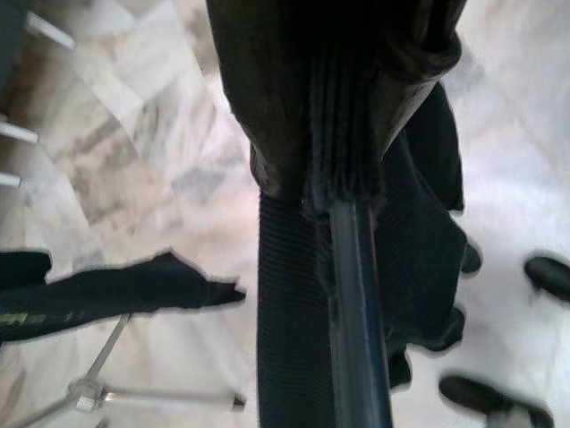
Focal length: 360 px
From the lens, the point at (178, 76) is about 1152 millimetres away.
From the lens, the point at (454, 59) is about 65 millimetres away.
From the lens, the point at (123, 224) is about 1163 millimetres away.
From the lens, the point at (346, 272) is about 60 millimetres away.
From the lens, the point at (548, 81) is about 754 millimetres away.
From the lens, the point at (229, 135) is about 1051 millimetres away.
